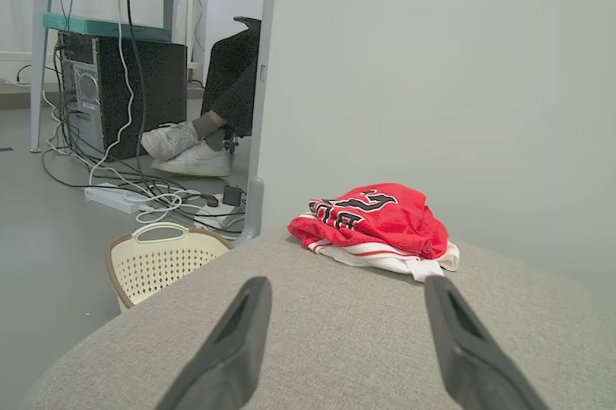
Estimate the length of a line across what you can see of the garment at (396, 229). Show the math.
Physical span ≈ 17.1 cm
Edges: (309, 209), (449, 242)
Span in pixels = √((449 − 309)² + (242 − 209)²) = 144 px
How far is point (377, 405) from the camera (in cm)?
25.8
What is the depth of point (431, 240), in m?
0.47
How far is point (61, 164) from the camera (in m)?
1.38
